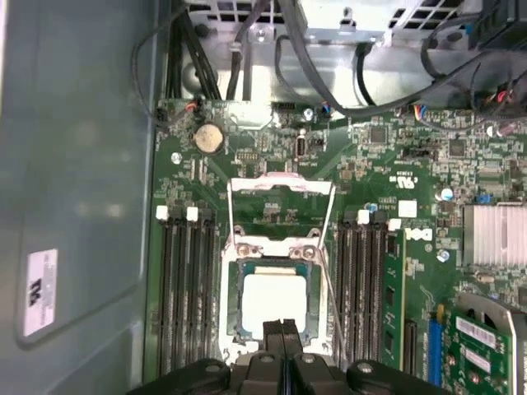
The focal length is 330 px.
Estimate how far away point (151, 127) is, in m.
0.23
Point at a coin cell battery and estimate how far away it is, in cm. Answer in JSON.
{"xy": [207, 137], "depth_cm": 23.2}
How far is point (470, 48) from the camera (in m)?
0.20
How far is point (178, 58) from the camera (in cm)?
25.5
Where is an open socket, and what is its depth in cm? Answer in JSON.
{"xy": [232, 288], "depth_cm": 23.1}
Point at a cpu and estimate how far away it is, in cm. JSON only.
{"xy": [276, 299], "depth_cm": 22.3}
